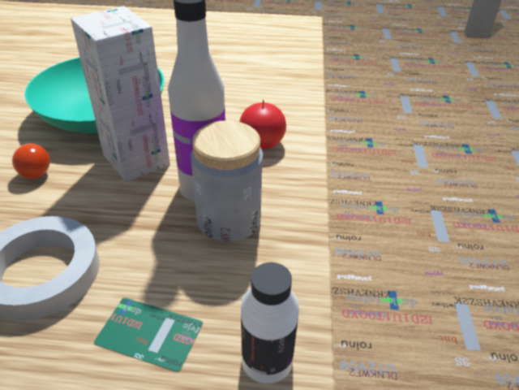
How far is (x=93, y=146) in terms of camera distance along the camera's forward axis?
0.66 m

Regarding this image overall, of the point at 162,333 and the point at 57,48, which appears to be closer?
the point at 162,333

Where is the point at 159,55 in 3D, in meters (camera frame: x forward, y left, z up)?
(0.871, 0.180, 0.250)

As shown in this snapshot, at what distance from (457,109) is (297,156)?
1.76m

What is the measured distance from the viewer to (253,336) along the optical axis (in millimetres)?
371

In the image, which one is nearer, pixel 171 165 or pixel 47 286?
pixel 47 286

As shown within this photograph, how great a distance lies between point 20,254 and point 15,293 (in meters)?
0.08

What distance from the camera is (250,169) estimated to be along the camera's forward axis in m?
0.47

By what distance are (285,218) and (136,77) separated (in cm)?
23.1

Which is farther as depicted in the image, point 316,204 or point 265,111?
point 265,111

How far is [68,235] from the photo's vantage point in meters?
0.50

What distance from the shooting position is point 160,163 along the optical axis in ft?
2.04

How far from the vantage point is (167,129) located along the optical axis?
69.5cm

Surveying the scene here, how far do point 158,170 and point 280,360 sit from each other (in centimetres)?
32.3

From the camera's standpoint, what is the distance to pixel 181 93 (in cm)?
48.8

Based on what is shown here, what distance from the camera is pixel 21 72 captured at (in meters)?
0.81

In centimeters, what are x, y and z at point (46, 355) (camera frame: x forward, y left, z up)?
(42.8, 18.8, -14.2)
